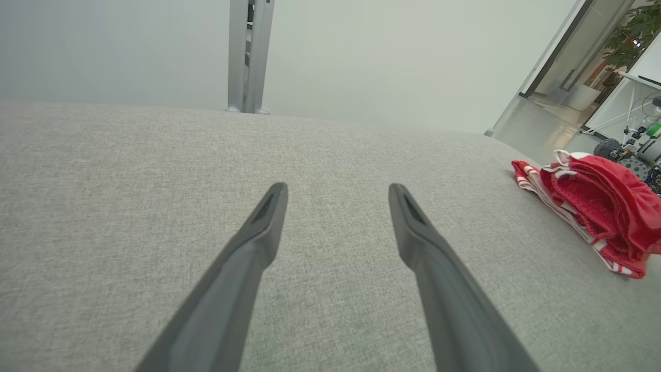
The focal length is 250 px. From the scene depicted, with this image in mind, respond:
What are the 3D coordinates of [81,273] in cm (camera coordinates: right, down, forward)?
(-13.1, 5.1, 12.4)

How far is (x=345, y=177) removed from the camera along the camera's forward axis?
9.76 inches

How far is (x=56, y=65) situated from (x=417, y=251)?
0.657 metres

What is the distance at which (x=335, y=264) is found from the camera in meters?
0.170

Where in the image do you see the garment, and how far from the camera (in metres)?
(599,212), 0.271 metres

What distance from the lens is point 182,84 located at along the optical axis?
518 millimetres

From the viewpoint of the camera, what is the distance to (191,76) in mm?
515

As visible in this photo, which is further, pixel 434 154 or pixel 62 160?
pixel 434 154

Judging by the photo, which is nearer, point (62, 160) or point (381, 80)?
point (62, 160)

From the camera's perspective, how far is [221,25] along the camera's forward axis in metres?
0.479

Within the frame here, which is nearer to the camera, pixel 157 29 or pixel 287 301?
pixel 287 301

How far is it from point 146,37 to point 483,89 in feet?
3.185

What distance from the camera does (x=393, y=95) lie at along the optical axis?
29.18 inches

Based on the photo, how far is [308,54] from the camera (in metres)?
0.578

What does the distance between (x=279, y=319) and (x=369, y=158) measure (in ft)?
0.657

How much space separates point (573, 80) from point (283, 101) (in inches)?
174.95

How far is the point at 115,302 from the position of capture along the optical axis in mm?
119

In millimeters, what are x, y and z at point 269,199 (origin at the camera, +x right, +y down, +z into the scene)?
(-23, 8, 92)
